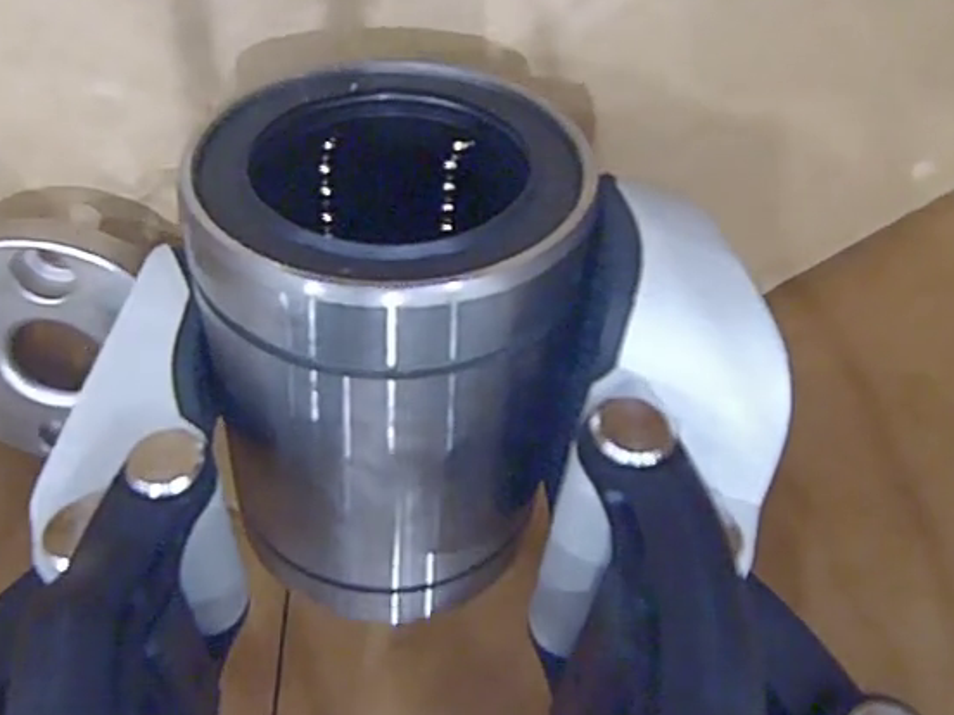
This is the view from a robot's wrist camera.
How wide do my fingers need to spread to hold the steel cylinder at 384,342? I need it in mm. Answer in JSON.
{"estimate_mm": 54}
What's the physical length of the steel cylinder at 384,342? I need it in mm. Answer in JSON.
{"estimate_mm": 77}
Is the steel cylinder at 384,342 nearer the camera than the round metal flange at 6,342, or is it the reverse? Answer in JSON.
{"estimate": "steel cylinder"}
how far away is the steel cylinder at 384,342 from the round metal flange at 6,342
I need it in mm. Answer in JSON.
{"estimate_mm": 98}
